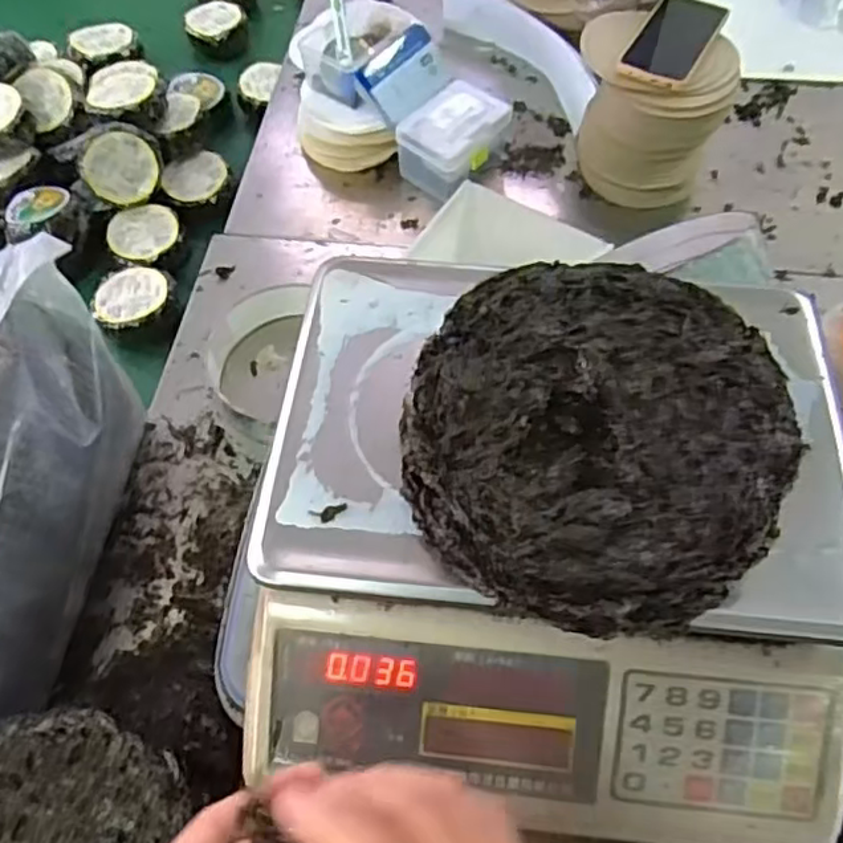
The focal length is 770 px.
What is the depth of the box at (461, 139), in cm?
94.9
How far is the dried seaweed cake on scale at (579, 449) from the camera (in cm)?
40.8
